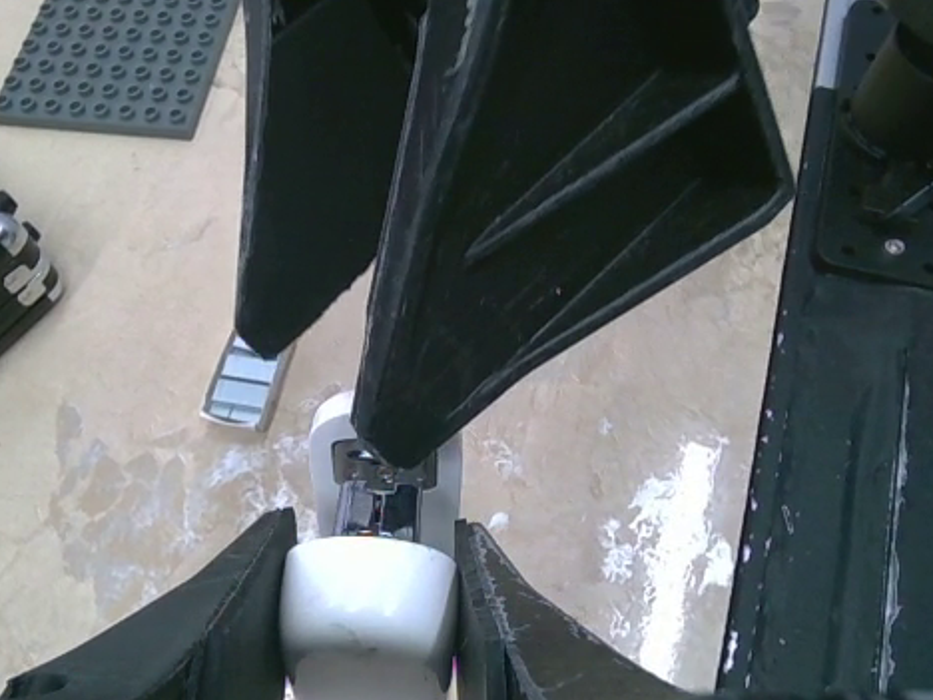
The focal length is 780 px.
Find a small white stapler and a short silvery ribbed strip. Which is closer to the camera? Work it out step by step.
Small white stapler: pixel (365, 671), depth ≈ 11.8 cm
Short silvery ribbed strip: pixel (246, 383), depth ≈ 38.3 cm
Depths: 11.8 < 38.3
Answer: small white stapler
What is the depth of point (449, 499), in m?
0.151
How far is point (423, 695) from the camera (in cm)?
12.3
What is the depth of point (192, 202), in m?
0.445
